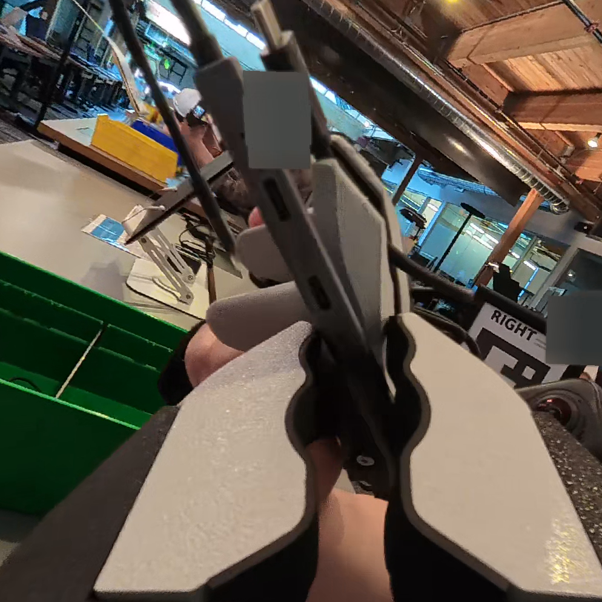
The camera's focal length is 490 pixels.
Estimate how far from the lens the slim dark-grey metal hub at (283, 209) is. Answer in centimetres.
10.2 cm
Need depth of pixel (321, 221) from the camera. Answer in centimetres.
12.0 cm
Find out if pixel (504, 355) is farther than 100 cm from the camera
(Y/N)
N
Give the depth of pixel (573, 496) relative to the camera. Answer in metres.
0.068 m
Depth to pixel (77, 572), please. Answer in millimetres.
65 mm
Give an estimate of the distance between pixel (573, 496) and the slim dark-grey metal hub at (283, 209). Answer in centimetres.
7.4 cm
